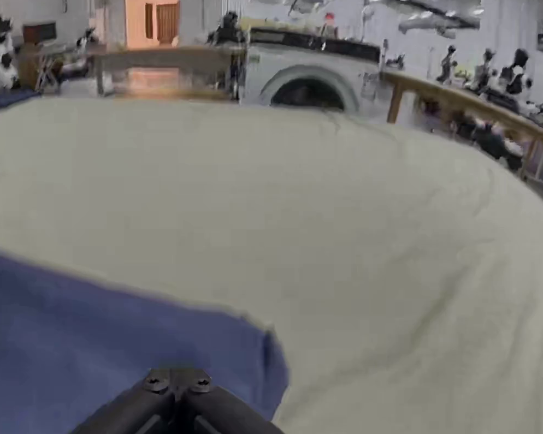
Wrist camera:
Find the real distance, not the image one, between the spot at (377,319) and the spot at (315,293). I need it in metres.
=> 0.059 metres.
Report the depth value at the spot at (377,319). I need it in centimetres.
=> 25.3 centimetres.
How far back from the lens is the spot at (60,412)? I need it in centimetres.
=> 12.2 centimetres.
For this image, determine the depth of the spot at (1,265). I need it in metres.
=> 0.201 metres.
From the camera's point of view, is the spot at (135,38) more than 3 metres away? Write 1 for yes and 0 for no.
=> 1
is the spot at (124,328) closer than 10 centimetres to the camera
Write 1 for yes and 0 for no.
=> 0
